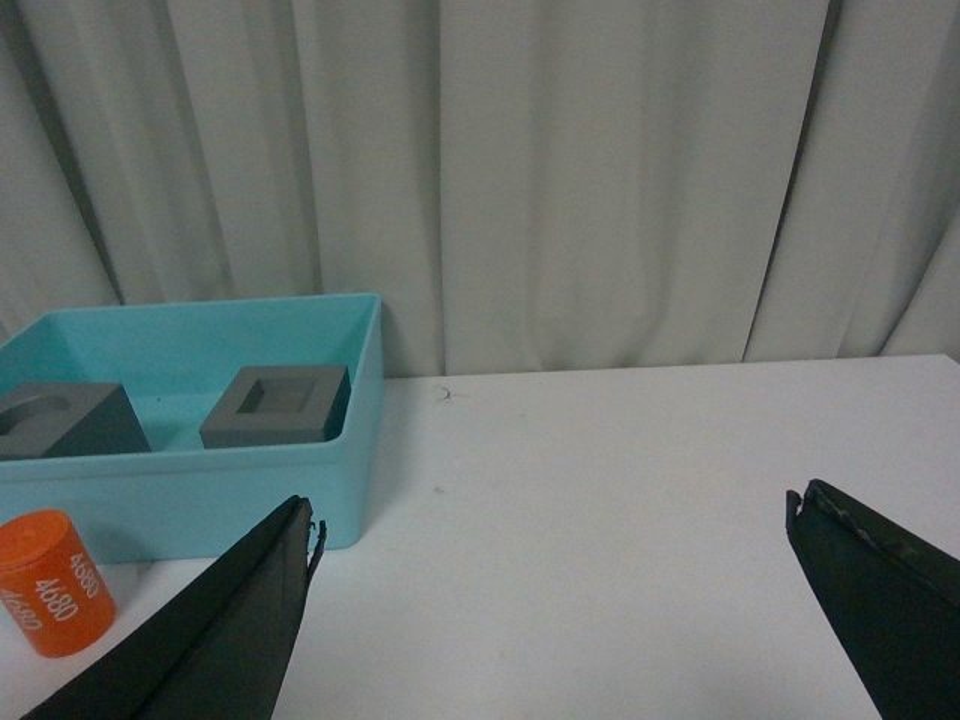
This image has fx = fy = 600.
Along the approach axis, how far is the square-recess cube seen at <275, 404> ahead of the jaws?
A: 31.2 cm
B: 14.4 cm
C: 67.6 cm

A

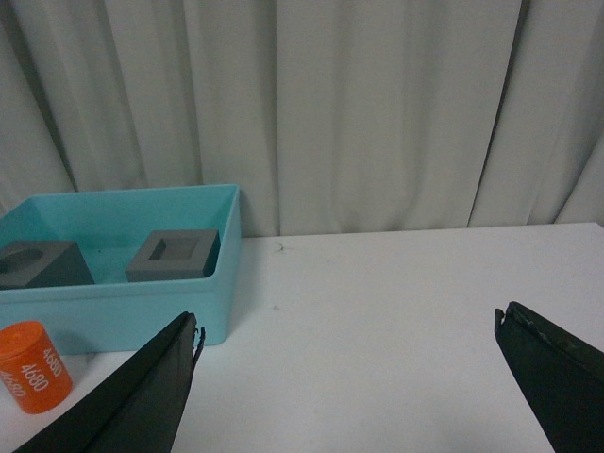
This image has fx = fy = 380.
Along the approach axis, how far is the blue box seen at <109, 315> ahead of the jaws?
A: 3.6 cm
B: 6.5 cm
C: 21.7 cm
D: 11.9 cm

C

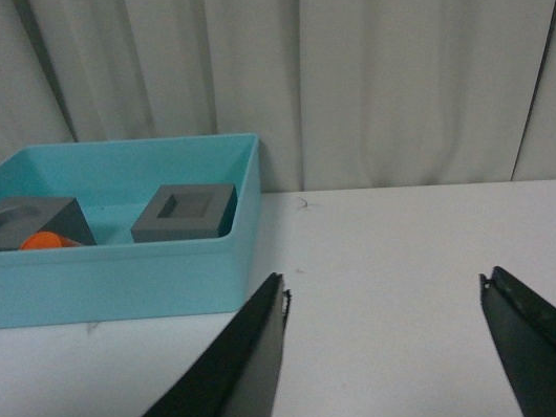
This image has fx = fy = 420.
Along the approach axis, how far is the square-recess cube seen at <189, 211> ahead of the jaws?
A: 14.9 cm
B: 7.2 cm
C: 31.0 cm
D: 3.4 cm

C

